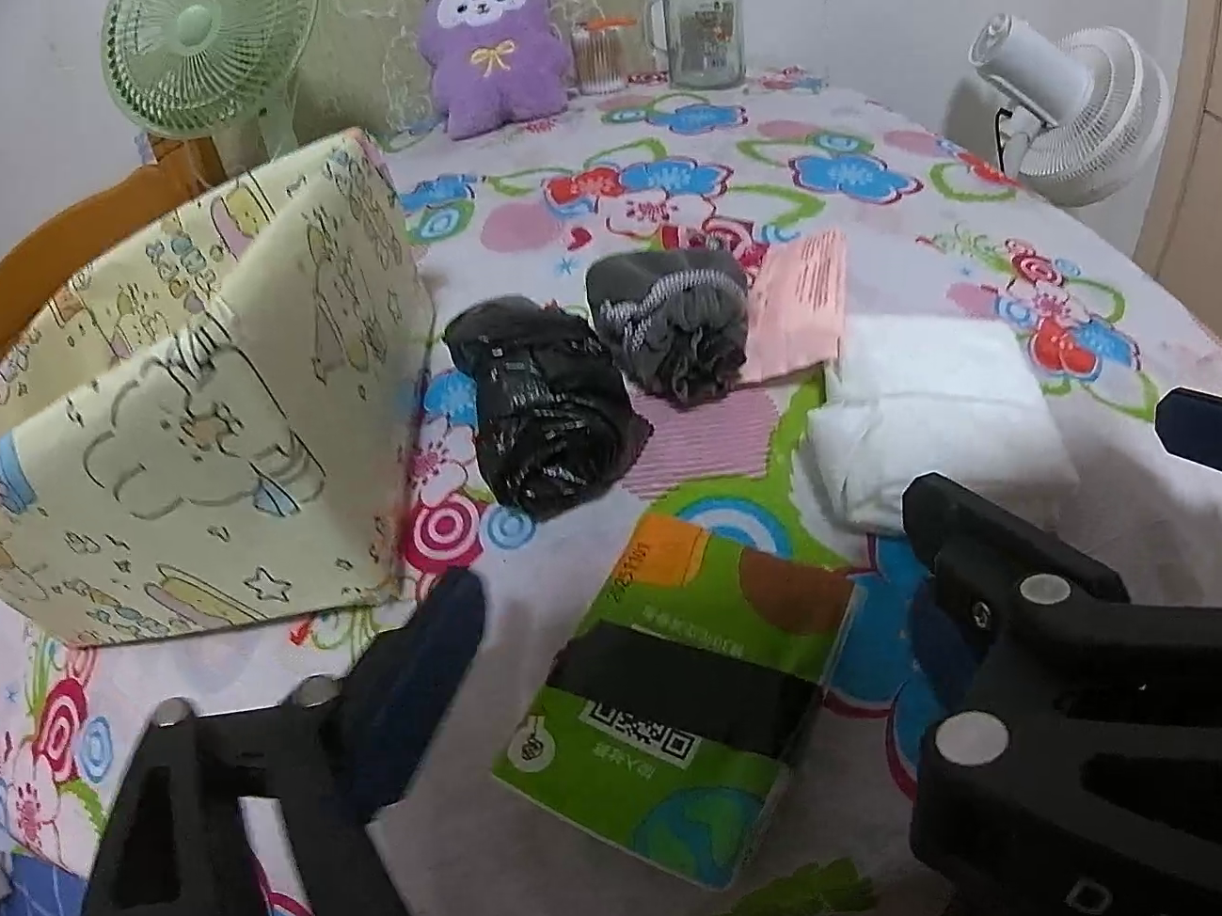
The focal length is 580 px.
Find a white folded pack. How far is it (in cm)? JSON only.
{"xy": [937, 405], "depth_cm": 15.3}
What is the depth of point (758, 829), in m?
0.088
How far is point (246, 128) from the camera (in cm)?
48.4
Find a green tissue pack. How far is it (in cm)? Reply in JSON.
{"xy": [688, 707], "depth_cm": 10.2}
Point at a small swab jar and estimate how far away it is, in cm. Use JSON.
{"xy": [597, 55], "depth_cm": 51.4}
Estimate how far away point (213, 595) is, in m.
0.115
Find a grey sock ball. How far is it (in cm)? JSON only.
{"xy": [677, 325], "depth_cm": 18.3}
